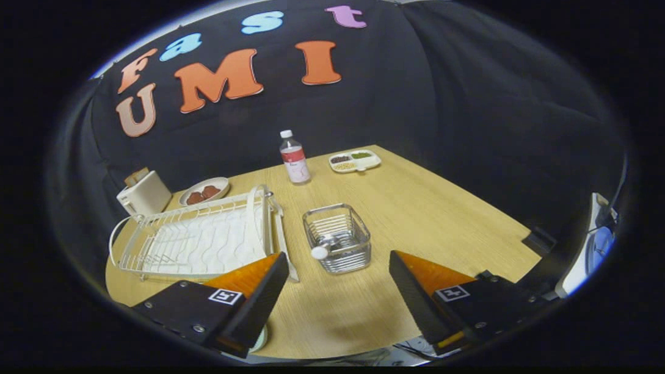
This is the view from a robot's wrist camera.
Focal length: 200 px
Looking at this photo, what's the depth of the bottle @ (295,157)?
50.8 cm

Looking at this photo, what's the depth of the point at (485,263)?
23.0 cm

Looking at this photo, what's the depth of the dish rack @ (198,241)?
38.4 cm

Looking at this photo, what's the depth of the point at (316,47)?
56.1 cm

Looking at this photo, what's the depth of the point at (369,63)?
63.2 cm

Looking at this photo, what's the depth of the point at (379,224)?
38.2 cm

